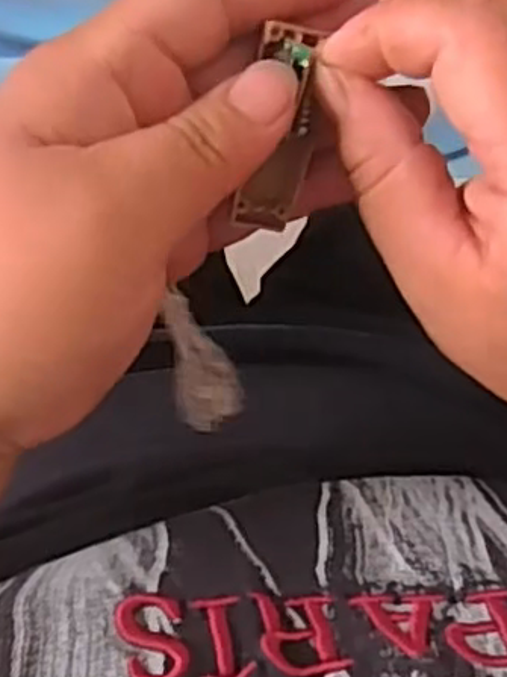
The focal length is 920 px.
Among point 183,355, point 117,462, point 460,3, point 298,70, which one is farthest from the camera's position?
point 117,462

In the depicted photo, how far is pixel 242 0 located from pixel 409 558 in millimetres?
136

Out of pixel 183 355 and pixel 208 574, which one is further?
pixel 183 355

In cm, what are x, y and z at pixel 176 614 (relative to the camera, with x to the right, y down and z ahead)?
(-1.7, 5.8, 20.2)

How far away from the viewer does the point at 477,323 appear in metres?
0.210

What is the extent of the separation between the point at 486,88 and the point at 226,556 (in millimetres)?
118

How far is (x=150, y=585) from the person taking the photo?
206 millimetres

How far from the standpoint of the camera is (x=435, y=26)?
18.4cm

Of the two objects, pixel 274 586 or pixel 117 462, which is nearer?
pixel 274 586

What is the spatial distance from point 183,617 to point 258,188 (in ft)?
0.331

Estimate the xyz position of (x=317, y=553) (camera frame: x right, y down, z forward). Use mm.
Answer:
(14, 50, 225)

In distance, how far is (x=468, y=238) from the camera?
0.205m

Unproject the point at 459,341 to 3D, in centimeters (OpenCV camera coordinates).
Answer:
(4.7, 0.0, 21.8)

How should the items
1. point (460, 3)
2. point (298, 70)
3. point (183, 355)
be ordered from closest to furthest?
point (460, 3)
point (298, 70)
point (183, 355)

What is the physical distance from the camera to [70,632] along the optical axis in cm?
19.5

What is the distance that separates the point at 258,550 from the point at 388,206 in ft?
0.278

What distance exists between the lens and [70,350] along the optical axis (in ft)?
0.604

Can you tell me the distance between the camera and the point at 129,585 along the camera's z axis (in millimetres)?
205

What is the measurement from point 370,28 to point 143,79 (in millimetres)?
50

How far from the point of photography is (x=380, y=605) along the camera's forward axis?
211mm

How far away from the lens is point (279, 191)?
9.04 inches

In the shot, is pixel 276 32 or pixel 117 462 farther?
pixel 117 462
